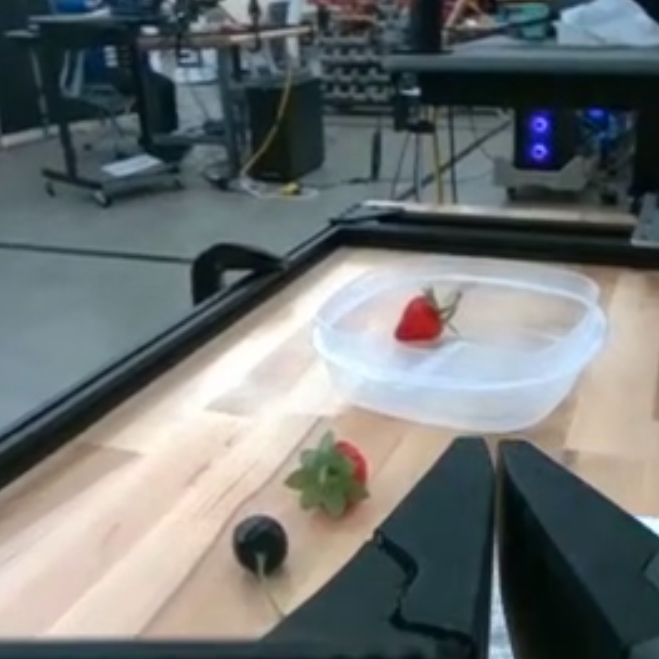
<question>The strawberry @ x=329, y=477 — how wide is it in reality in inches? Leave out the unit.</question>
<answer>1.4</answer>
